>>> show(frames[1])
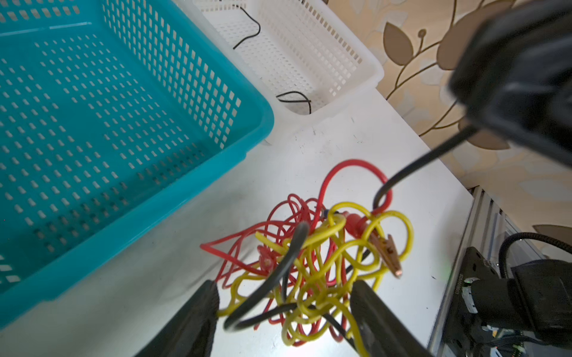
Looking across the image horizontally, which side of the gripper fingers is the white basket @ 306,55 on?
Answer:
right
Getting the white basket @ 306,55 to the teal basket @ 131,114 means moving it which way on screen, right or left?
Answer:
left
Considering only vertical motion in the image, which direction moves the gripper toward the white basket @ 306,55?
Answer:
up
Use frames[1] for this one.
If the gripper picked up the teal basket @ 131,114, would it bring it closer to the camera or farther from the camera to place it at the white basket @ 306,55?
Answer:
farther
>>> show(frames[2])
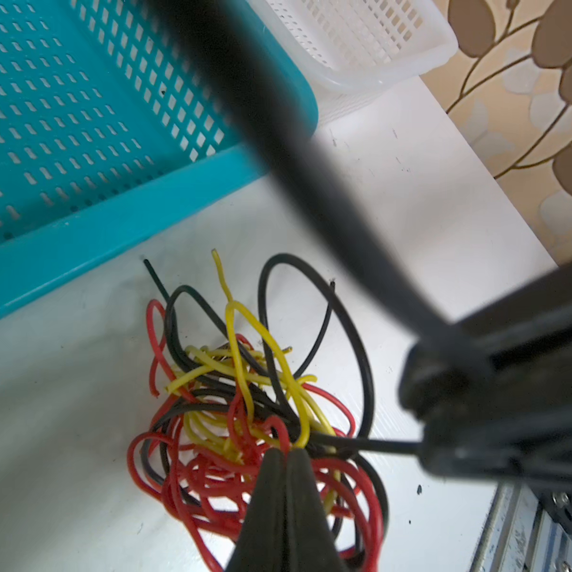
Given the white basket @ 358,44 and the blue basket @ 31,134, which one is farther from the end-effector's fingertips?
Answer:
white basket
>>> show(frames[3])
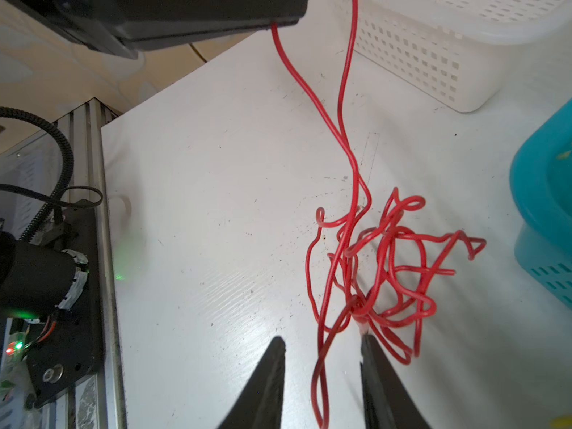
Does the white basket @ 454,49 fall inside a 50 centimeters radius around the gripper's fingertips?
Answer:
yes
